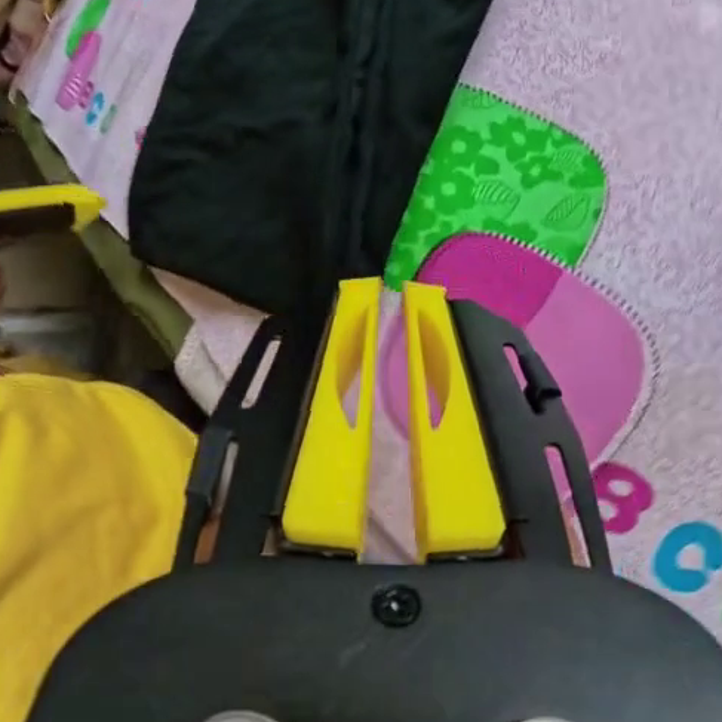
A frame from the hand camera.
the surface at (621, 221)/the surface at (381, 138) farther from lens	The surface at (381, 138)
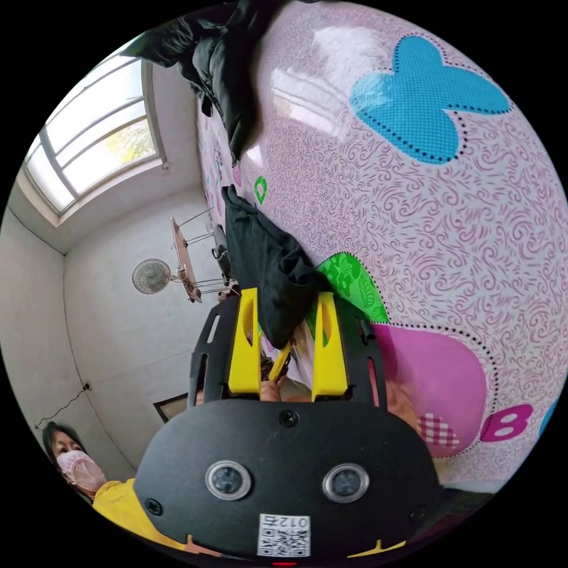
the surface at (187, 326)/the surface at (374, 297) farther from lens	The surface at (187, 326)
